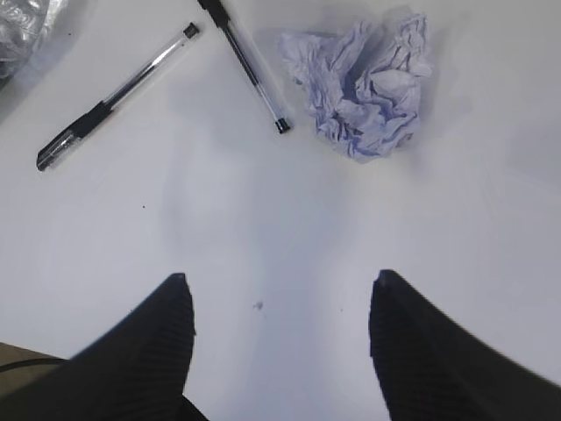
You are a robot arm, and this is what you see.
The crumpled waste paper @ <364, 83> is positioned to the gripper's right.
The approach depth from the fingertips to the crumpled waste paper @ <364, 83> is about 16 centimetres.
